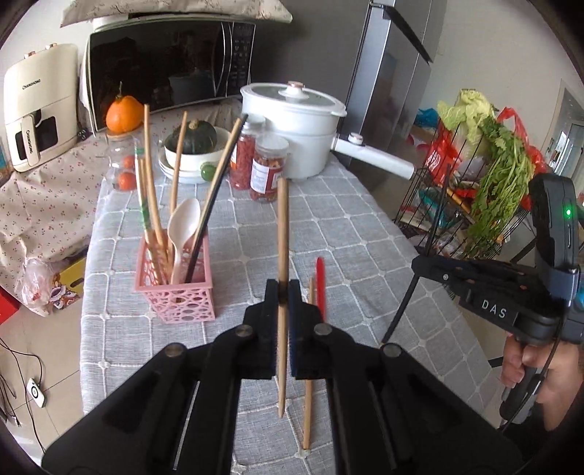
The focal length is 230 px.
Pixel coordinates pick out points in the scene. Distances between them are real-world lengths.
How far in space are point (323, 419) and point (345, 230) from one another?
32.1 centimetres

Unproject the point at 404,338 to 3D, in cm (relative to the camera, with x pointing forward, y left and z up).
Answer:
(26.4, -17.9, -15.9)

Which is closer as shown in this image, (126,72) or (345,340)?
(345,340)

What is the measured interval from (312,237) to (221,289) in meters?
0.178

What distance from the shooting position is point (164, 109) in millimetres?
452

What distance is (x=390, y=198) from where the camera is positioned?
1124 millimetres

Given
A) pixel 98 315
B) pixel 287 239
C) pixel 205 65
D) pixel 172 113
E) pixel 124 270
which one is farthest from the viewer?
pixel 172 113

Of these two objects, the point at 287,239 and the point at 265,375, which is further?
the point at 287,239

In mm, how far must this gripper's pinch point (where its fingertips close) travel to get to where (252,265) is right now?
201

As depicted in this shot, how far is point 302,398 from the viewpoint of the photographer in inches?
7.89

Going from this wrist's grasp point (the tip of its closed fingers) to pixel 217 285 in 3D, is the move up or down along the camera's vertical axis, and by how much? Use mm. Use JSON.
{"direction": "down", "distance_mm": 41}

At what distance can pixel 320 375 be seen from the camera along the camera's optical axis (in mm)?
60

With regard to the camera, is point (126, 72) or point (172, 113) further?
point (172, 113)

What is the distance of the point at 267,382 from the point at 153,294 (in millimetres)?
156

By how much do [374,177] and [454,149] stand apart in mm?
680

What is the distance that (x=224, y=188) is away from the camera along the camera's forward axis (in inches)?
17.34

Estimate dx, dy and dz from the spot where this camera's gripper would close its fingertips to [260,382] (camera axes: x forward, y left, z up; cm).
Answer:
(8.0, 2.5, -13.8)

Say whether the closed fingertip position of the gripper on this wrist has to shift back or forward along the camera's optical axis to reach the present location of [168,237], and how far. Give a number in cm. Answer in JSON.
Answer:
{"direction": "forward", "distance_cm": 8.9}

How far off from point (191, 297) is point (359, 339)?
0.216 m

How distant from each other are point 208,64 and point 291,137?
329 millimetres

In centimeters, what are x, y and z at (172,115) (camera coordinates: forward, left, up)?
(50.3, 29.8, 31.2)

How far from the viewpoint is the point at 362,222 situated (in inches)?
17.00

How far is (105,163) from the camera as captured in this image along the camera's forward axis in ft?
1.407

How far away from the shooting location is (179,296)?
197 mm

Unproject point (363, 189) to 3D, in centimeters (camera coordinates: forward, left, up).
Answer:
(52.0, -19.9, 9.9)

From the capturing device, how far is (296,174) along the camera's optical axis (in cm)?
47.5

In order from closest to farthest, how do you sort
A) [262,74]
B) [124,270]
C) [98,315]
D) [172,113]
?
1. [98,315]
2. [124,270]
3. [172,113]
4. [262,74]
